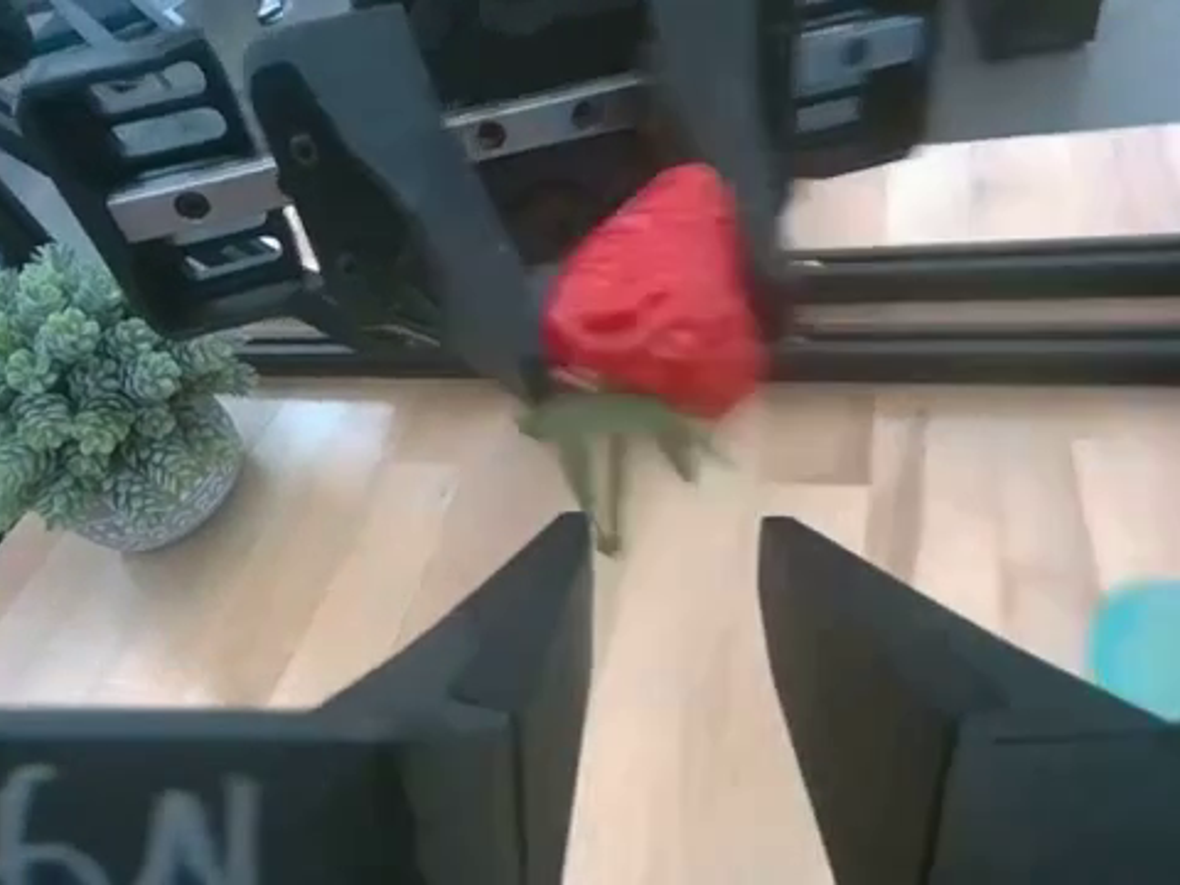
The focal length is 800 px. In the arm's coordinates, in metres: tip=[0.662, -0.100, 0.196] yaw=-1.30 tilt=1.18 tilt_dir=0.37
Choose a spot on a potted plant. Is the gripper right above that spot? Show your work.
Potted plant: pixel (60, 406)
Going straight down, the gripper lands: below the picture
Error right in the picture ≈ -0.247 m
Error up in the picture ≈ 0.173 m
Picture right, in the arm's axes = (cos(yaw), sin(yaw)) = (cos(-1.30), sin(-1.30)) = (0.267, -0.964)
Picture up, in the arm's axes = (-sin(yaw), cos(yaw)) = (0.964, 0.267)
Move = error right × picture right + error up × picture up = -0.247 × (0.267, -0.964) + 0.173 × (0.964, 0.267) = (0.101, 0.284) m
Target = tip + move = (0.662, -0.100) + (0.101, 0.284) = (0.763, 0.184) m
Distance to move = √(0.101² + 0.284²) = 0.301 m
Lined up (within 0.02 m)? 0.301 ≥ 0.02, so no
